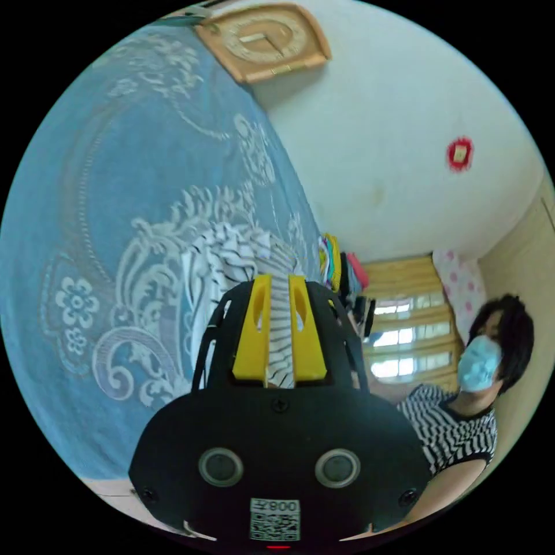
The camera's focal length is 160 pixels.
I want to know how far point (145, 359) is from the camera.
Approximately 13.2cm.
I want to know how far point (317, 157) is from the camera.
Approximately 83.2cm.
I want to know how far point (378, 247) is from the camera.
Approximately 180.2cm.
